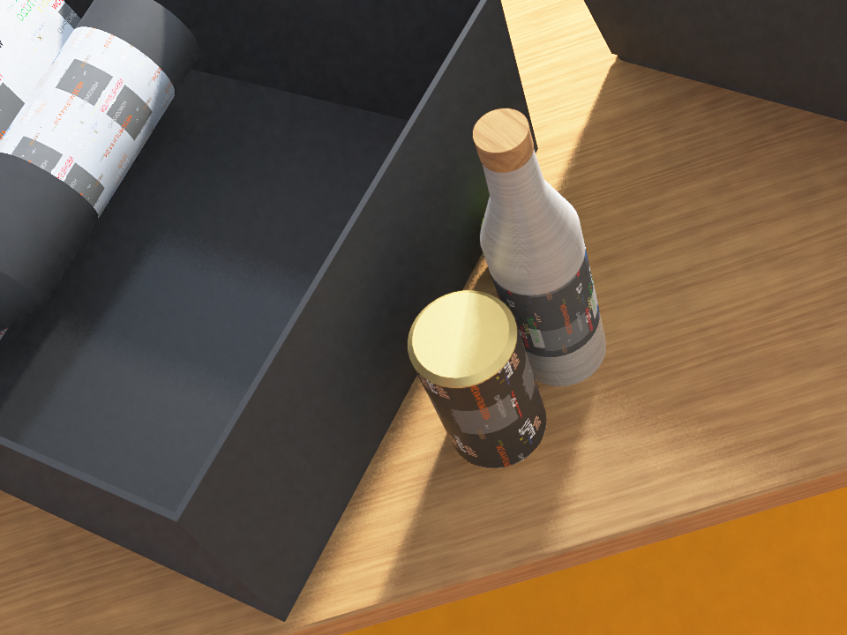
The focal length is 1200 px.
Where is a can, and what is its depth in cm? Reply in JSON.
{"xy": [478, 378], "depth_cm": 68.5}
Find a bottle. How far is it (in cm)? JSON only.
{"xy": [537, 255], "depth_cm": 68.4}
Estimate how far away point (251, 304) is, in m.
0.902
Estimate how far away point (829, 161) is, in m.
0.848
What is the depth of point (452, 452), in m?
0.799
